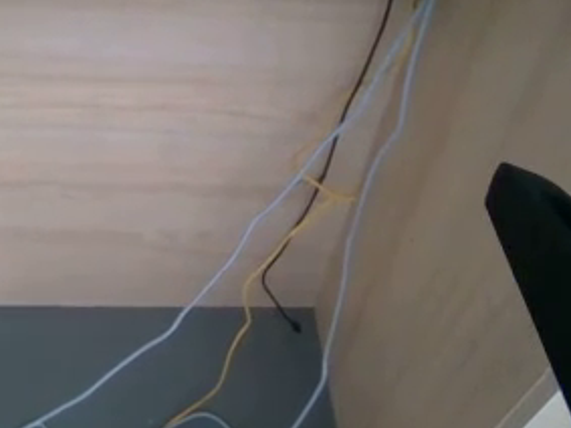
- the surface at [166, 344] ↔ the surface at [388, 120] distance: 56 cm
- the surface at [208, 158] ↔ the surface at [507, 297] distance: 48 cm
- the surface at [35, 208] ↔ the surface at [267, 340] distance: 48 cm
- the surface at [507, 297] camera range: 70 cm
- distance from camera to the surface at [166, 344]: 121 cm
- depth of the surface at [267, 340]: 125 cm
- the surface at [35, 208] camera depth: 104 cm
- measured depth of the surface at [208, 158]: 101 cm
